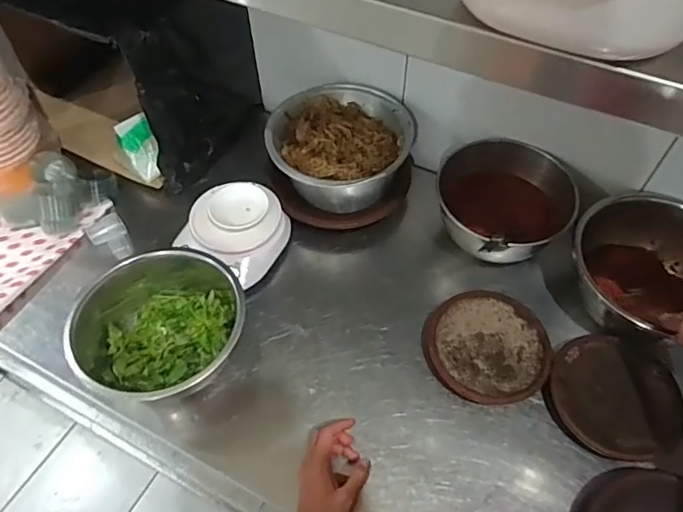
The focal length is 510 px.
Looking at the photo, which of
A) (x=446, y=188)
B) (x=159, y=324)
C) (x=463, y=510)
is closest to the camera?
(x=463, y=510)

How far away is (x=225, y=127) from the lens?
3.089ft

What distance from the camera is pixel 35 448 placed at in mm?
1534

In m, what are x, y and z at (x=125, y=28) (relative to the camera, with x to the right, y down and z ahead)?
(-0.294, -0.310, 0.706)

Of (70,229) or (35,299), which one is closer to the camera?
(35,299)

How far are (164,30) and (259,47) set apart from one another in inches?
11.42

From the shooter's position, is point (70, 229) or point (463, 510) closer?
point (463, 510)

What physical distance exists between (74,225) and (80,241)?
1.42 inches

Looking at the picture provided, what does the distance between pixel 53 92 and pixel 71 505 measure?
43.44 inches

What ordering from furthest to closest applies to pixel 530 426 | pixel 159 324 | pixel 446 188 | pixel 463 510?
pixel 446 188, pixel 159 324, pixel 530 426, pixel 463 510

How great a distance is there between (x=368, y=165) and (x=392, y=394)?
35.3 centimetres

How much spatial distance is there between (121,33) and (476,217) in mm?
586

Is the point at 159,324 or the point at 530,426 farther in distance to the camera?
the point at 159,324

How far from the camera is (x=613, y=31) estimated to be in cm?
35.0

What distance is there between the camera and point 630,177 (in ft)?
2.476

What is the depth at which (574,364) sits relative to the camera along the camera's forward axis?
2.262 feet

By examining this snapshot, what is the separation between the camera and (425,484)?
62.4cm

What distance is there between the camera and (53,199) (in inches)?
31.44

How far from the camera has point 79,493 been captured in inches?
57.32

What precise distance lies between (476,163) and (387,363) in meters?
0.349

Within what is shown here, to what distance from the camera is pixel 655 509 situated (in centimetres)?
57.8

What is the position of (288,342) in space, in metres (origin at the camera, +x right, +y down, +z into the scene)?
(-0.077, 0.126, 0.745)

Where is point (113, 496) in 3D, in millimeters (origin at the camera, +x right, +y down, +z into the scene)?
(-641, 678, 1462)
